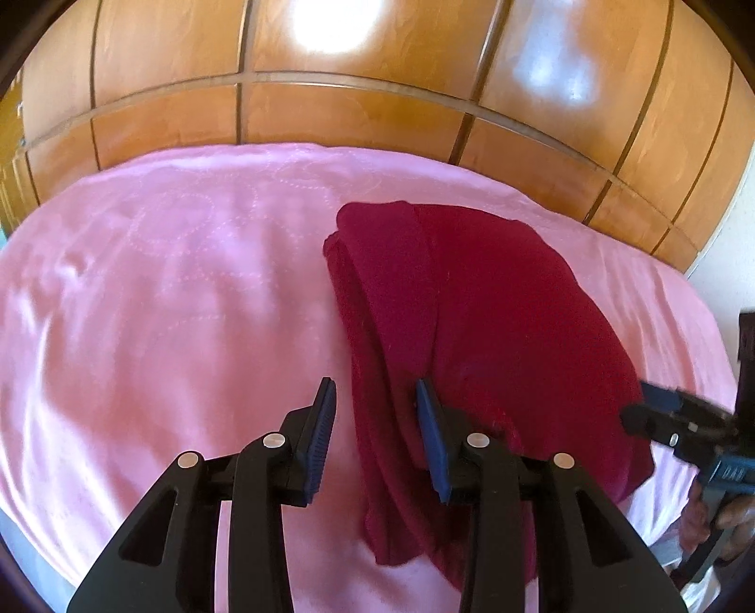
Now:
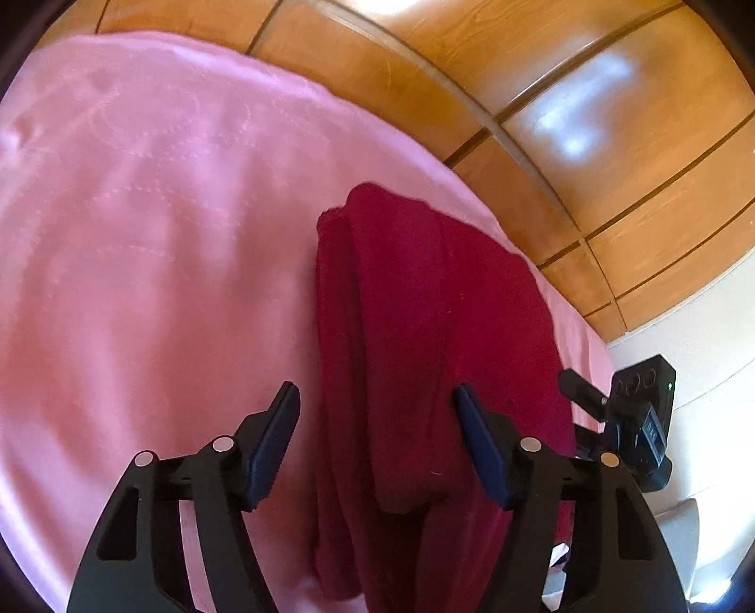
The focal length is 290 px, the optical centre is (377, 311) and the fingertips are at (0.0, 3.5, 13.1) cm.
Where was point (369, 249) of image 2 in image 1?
[357, 261]
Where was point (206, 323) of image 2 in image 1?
[257, 355]
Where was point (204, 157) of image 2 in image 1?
[230, 239]
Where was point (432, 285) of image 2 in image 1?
[418, 273]
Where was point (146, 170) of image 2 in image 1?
[188, 264]
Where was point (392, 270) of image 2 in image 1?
[376, 270]
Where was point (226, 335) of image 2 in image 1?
[274, 360]
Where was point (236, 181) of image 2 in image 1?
[260, 248]
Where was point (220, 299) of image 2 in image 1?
[266, 336]
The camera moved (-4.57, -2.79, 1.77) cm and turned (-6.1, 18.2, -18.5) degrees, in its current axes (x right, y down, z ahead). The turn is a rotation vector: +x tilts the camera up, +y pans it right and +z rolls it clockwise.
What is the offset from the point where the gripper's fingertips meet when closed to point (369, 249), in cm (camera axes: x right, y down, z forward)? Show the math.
Match in image 1: (357, 261)
Lens distortion: small
With the camera's turn undone = (357, 261) rotated by (6.1, -18.2, 18.5) degrees = (283, 204)
Parallax in x = 283 - 369 = -86 px
Pixels from centre = 283 - 377 = -94 px
Depth = (focal length * move right - pixels from centre * move ahead) / parallax = (290 * (-4.57) - (-94) * 1.77) / (-86) = (-1325.3 - (-166.38)) / (-86) = -1158.92 / (-86) = 13.5 cm
Right of the camera = (x - centre x) * depth / focal length = (369 - 377) * 13.5 / 290 = -0.4 cm
Down from the camera = (y - centre y) * depth / focal length = (249 - 311) * 13.5 / 290 = -2.9 cm
Offset = (right, down, depth) - fingertips = (-0.4, -2.9, 13.5) - (0.0, 3.5, 13.1) = (-0.4, -6.4, 0.4) cm
Between the fingers? no
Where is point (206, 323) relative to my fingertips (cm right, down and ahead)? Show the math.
Match in image 1: (257, 355)
Lens distortion: too large to triangulate
Depth by eye: about 12.3 cm
Right of the camera: about -8.3 cm
Down from the camera: about 0.6 cm
Offset = (right, down, depth) - fingertips = (-8.3, 0.6, 12.3) - (0.0, 3.5, 13.1) = (-8.3, -2.9, -0.8) cm
Between the fingers? no
